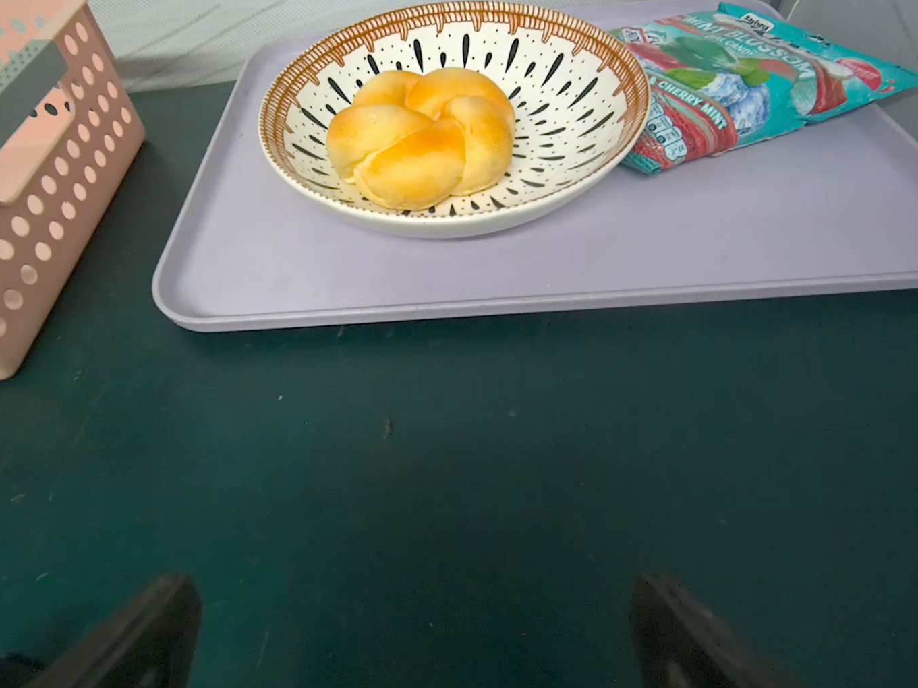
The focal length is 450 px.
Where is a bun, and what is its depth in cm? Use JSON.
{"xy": [419, 142], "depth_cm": 22.8}
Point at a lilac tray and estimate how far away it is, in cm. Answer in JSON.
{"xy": [829, 209], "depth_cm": 22.7}
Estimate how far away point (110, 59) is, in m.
0.280
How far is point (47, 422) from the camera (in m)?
0.201
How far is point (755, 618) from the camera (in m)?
0.141
